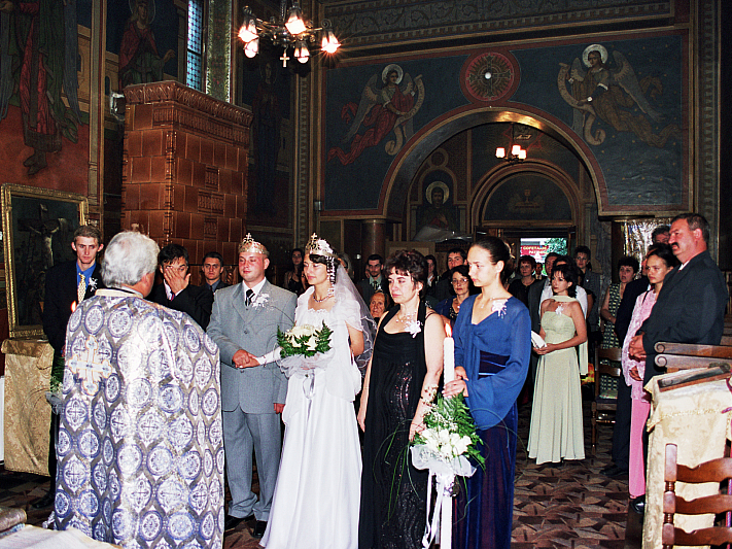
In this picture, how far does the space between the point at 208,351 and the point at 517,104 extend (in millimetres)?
9977

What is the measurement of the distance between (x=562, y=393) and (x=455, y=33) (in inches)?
331

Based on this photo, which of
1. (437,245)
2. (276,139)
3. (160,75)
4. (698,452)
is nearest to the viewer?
(698,452)

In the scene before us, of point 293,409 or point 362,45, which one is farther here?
point 362,45

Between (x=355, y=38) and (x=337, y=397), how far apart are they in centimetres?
1028

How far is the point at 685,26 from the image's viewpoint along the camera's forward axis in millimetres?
10405

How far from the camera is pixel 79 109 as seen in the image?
731cm

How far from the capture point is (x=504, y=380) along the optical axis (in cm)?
306

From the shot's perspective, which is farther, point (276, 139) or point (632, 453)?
point (276, 139)

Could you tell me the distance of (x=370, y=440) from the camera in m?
3.46

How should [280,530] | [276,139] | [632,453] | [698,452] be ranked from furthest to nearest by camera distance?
[276,139]
[632,453]
[280,530]
[698,452]

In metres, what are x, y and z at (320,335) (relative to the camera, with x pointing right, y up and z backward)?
(-0.27, -0.36, -3.62)

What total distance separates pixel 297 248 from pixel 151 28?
4883 millimetres

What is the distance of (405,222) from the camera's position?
1821 cm

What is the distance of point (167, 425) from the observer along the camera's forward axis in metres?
2.62

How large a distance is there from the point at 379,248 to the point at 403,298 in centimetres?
923

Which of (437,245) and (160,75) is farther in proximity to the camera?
(437,245)

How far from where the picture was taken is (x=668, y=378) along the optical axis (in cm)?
286

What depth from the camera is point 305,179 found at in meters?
12.8

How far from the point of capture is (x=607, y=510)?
4.57m

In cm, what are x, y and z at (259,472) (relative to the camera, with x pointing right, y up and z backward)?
(-71, -133, -412)

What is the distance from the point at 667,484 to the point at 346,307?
2.18 metres

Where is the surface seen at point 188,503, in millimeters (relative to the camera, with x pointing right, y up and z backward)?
(-765, -987, -2645)
